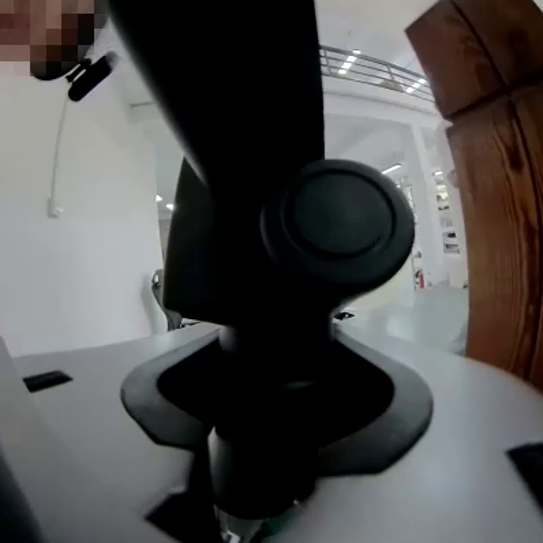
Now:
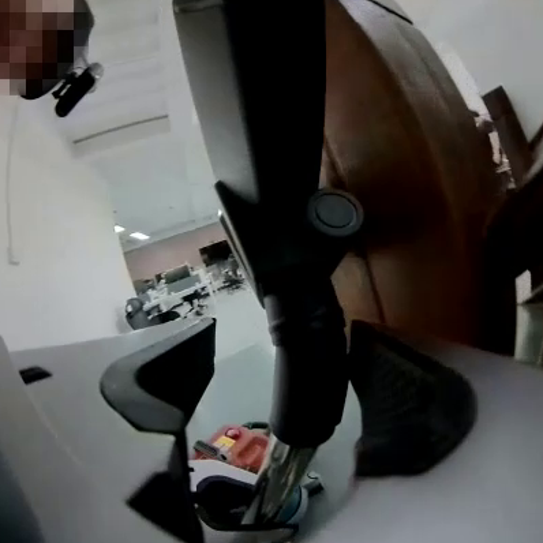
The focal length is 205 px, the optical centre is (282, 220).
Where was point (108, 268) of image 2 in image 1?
[143, 234]
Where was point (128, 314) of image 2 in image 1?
[155, 284]
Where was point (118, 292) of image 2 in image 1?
[147, 259]
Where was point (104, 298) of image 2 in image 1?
[133, 262]
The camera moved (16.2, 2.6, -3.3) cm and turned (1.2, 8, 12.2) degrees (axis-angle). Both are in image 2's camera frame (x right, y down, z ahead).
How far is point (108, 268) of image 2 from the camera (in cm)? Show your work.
Same point in image 1: (143, 234)
Lens distortion: too large to triangulate
Depth by eye ≈ 192.9 cm
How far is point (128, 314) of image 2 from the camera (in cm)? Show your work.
Same point in image 1: (155, 284)
Lens distortion: too large to triangulate
Depth by eye ≈ 167.6 cm
